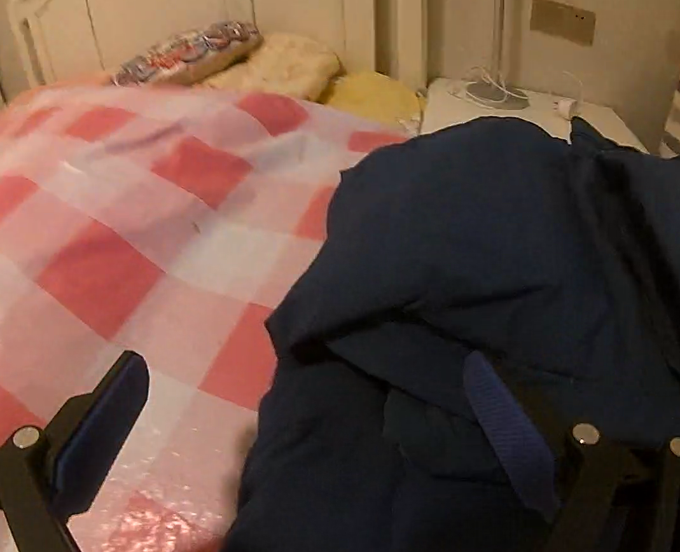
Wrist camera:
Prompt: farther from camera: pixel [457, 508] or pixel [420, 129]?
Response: pixel [420, 129]

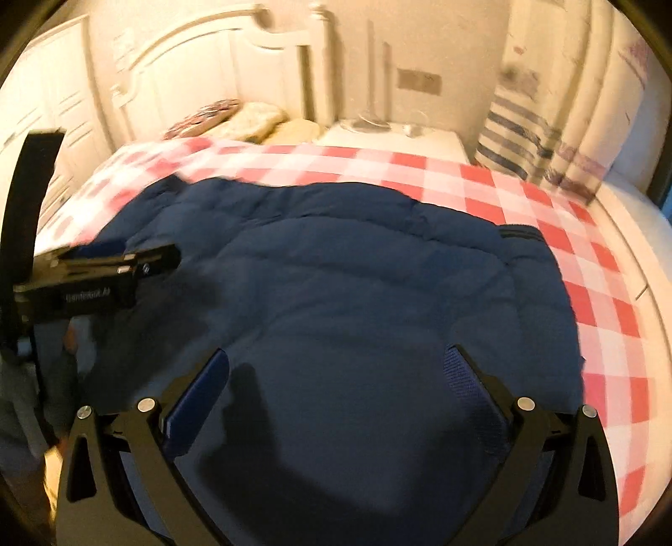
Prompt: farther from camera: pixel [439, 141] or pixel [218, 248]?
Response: pixel [439, 141]

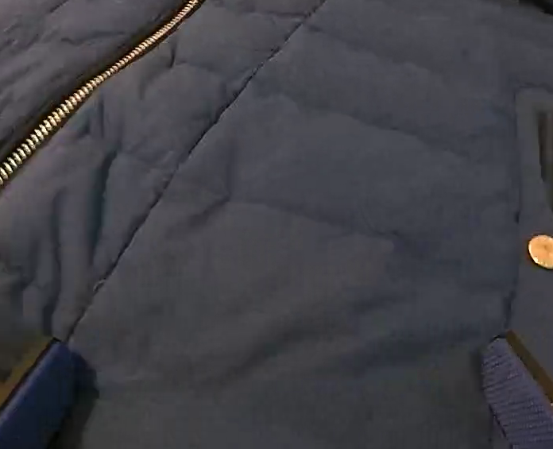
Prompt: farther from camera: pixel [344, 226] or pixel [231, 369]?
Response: pixel [344, 226]

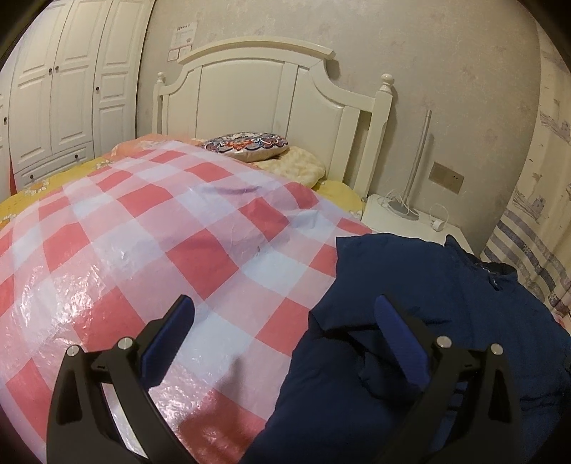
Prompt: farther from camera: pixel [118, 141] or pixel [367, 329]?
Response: pixel [118, 141]

